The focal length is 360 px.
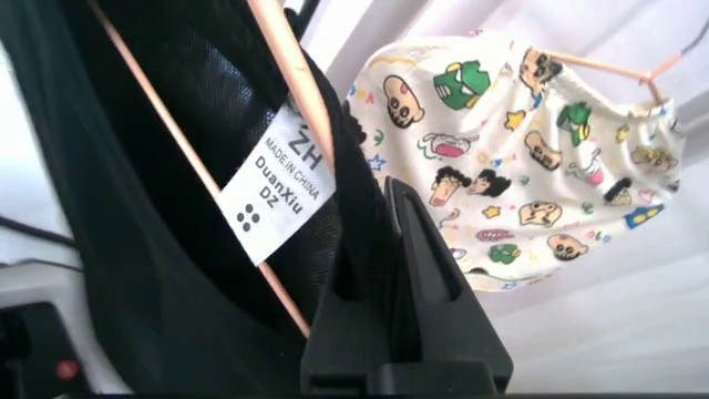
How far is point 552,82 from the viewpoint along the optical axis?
0.33 meters

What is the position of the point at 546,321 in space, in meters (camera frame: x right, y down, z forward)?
(0.452, 0.282, 0.828)

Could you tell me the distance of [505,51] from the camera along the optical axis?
0.32 meters

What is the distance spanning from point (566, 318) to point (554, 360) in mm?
121

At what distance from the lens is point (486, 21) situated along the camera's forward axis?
773 millimetres

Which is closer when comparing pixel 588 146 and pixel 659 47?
pixel 588 146

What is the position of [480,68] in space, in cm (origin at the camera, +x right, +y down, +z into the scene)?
(11.7, -11.9, 32.5)

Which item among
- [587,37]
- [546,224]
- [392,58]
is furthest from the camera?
[587,37]

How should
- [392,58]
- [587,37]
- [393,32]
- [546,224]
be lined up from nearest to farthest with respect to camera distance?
[392,58] < [546,224] < [587,37] < [393,32]

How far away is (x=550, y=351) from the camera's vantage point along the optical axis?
2.743 feet

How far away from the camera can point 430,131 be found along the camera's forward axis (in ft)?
1.25

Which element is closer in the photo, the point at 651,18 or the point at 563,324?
the point at 651,18

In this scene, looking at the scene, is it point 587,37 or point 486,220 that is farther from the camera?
point 587,37

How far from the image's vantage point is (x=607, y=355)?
0.75 meters

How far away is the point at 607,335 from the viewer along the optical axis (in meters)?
0.74

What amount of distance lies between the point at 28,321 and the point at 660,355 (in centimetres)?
117.3

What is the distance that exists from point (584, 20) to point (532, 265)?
457mm

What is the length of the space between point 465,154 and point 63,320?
0.75 m

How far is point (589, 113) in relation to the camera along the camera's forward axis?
34.3 centimetres

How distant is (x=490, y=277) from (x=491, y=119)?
32.4 cm

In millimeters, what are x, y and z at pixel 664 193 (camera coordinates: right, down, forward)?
(364, -8, 414)

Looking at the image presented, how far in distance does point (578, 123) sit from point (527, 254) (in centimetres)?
25.1

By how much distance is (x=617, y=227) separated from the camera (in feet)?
1.57
